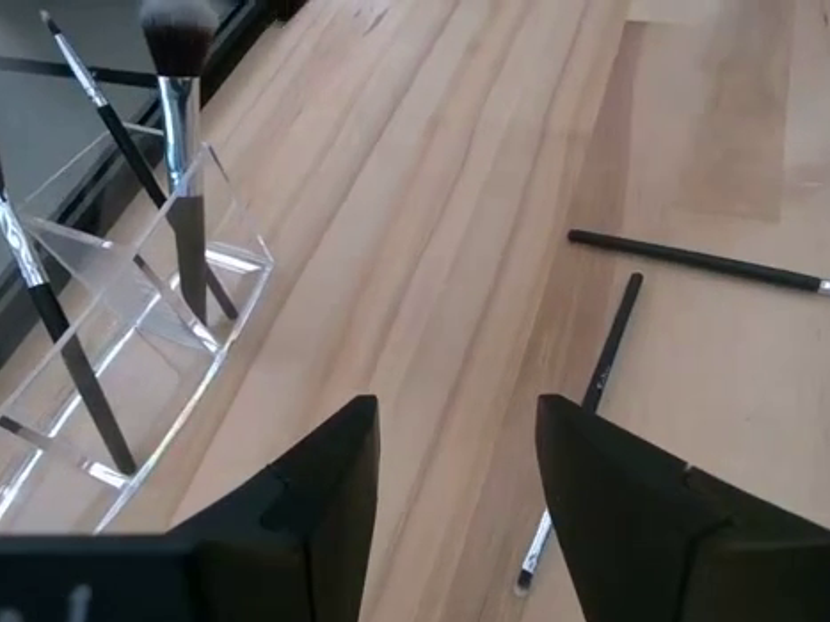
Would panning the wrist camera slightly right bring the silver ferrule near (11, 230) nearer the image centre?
No.

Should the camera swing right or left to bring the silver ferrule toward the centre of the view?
Left.

